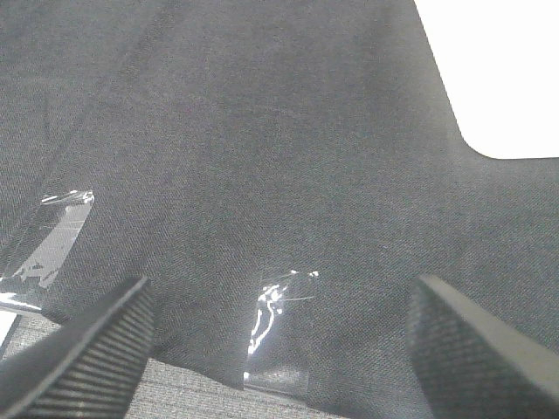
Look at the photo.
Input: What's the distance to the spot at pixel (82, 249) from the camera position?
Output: In this image, the depth of the spot at pixel (82, 249) is roughly 363 mm.
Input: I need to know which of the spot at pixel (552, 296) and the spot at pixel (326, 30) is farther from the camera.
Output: Of the spot at pixel (552, 296) and the spot at pixel (326, 30), the one sitting further away is the spot at pixel (326, 30).
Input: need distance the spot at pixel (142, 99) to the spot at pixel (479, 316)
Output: A string stretched from the spot at pixel (142, 99) to the spot at pixel (479, 316) would measure 430 mm.
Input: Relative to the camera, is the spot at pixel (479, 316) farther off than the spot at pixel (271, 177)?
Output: No
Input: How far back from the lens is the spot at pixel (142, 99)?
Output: The camera is separated from the spot at pixel (142, 99) by 461 mm.
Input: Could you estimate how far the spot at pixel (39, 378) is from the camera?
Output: Along the camera's viewing axis, the spot at pixel (39, 378) is 71 mm out.
